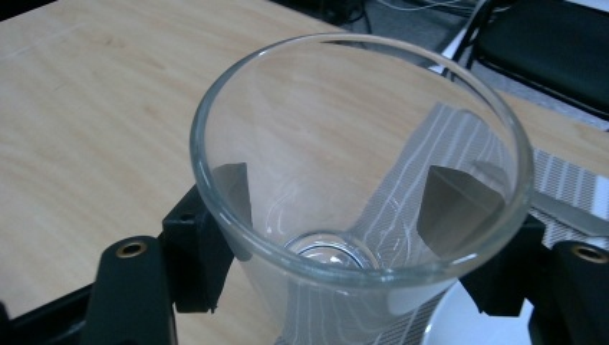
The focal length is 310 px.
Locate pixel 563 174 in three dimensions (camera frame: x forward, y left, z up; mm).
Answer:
(275, -232, -1)

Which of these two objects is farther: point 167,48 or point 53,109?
point 167,48

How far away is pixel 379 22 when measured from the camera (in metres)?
1.49

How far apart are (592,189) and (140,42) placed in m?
0.49

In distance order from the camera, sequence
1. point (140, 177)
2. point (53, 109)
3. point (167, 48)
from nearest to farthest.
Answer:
point (140, 177) < point (53, 109) < point (167, 48)

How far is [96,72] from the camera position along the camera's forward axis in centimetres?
33.3

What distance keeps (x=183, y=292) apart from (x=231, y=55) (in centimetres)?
33.3

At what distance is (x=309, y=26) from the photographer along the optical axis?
0.41 meters

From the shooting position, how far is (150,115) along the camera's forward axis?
0.30 m

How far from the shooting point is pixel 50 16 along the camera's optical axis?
395 millimetres

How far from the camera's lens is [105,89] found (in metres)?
0.32

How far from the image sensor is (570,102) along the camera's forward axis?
26.71 inches

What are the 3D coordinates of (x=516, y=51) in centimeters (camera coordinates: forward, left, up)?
(71.9, -49.6, 28.4)

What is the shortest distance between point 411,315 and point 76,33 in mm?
466

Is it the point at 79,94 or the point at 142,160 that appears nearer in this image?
the point at 142,160

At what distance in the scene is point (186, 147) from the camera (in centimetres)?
27.6

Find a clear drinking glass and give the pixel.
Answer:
[359, 209]

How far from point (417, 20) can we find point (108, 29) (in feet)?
4.88
